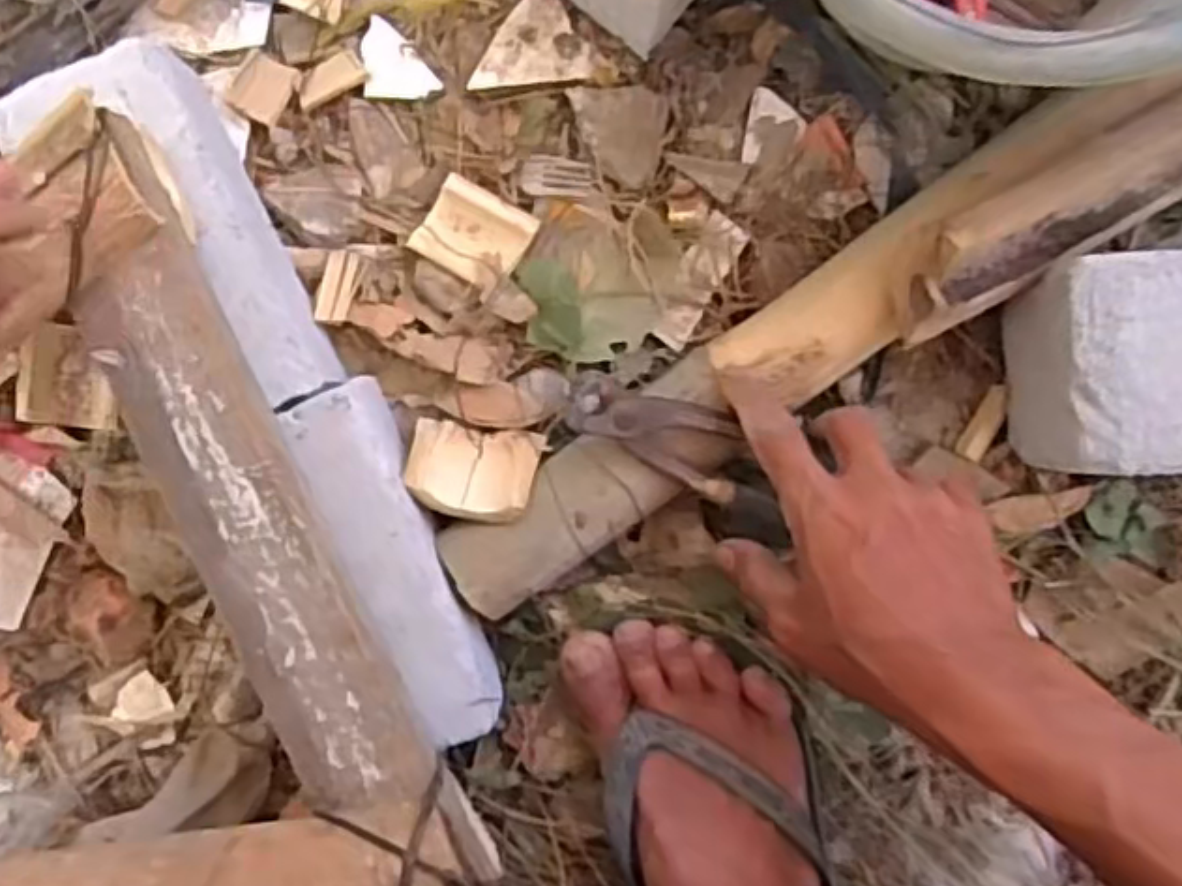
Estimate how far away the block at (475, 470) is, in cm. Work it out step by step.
Edge pixels: (404, 462), (533, 483)
Physical size ≈ 6.8 cm
Size in pixels = √((533 − 404)² + (483 − 462)²) = 131 px
Focal length ≈ 1090 px
Distance = focal length × physical size / size in pixels = 1090 × 6.8 / 131 = 56.6 cm
